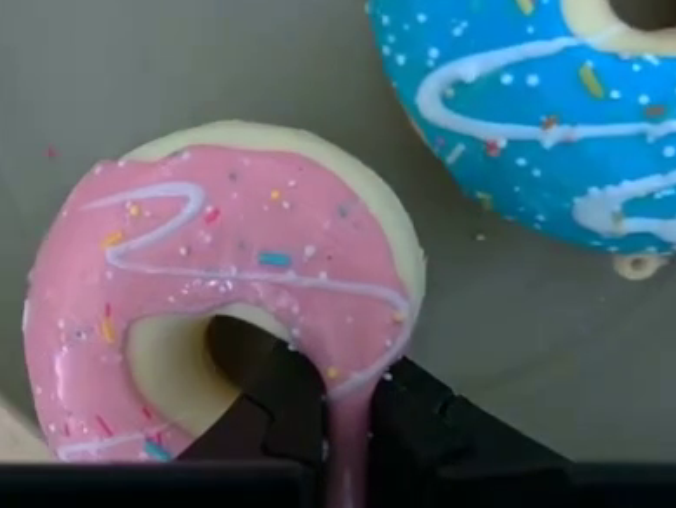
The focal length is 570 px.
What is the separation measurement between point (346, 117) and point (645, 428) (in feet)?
0.28

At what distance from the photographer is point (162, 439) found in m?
0.10

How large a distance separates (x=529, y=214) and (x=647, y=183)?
0.02m

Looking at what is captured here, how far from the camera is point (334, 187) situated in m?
0.09

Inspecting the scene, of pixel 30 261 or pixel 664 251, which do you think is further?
pixel 30 261

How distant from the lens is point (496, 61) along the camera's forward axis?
82 mm

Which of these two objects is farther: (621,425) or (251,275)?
(621,425)

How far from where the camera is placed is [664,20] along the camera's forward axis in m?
0.10

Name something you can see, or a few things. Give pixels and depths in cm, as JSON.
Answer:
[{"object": "pink sprinkled donut", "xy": [219, 274], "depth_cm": 8.7}, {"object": "blue sprinkled donut", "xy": [617, 82], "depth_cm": 8.1}]

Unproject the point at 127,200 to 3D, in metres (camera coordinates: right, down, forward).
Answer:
(-0.035, -0.009, 0.089)

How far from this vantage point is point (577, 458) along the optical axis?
0.403 ft

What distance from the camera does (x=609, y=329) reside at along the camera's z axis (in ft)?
0.38

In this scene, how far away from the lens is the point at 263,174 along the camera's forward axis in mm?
87

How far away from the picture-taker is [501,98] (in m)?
0.08

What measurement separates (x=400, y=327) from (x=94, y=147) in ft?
0.26

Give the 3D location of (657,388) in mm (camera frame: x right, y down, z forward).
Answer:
(62, 26, 117)

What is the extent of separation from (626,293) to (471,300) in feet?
0.09
